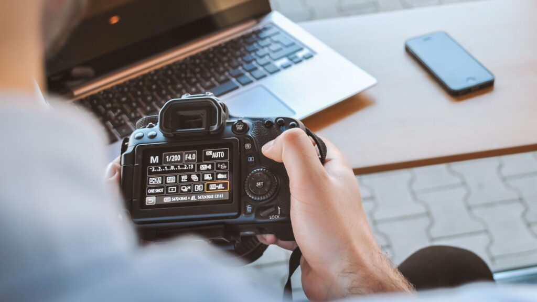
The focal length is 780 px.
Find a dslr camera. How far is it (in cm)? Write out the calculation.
Location: (206, 174)
Edge pixels: (122, 157), (288, 191)
Span in pixels = √((288 - 122)² + (191 - 157)²) = 169 px
Real span ≈ 14.8 cm
Depth = focal length × real span / span in pixels = 780 × 14.8 / 169 = 68.3 cm
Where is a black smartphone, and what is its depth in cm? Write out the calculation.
Location: (449, 63)
Edge pixels: (409, 39), (487, 86)
Span in pixels = √((487 - 409)² + (86 - 39)²) = 91 px
Real span ≈ 9.6 cm
Depth = focal length × real span / span in pixels = 780 × 9.6 / 91 = 82.3 cm
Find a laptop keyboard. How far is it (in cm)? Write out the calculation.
Location: (196, 78)
Edge pixels: (95, 115), (298, 42)
Span in pixels = √((298 - 95)² + (115 - 42)²) = 216 px
Real span ≈ 22.7 cm
Depth = focal length × real span / span in pixels = 780 × 22.7 / 216 = 82.0 cm
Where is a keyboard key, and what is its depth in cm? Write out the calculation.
Location: (286, 52)
Edge pixels: (270, 57), (301, 46)
Span in pixels = √((301 - 270)² + (57 - 46)²) = 33 px
Real span ≈ 3.5 cm
Depth = focal length × real span / span in pixels = 780 × 3.5 / 33 = 82.7 cm
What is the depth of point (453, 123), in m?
0.759
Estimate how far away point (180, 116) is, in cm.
68.9
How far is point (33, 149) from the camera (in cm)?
46.5
